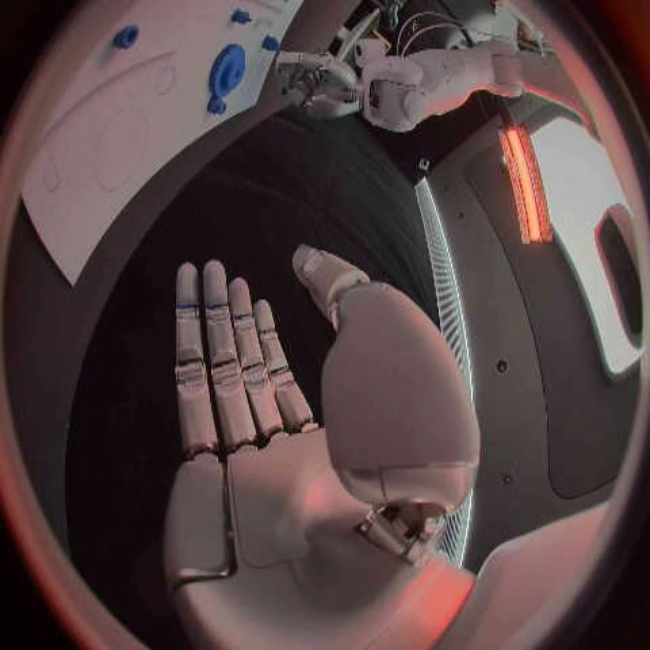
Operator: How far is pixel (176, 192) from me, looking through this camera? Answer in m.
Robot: 0.202
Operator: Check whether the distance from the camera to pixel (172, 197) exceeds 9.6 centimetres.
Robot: Yes.
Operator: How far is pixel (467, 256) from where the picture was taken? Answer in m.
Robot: 1.323
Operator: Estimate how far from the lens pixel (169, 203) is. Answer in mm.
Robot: 195
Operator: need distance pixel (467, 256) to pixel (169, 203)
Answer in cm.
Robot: 199.3
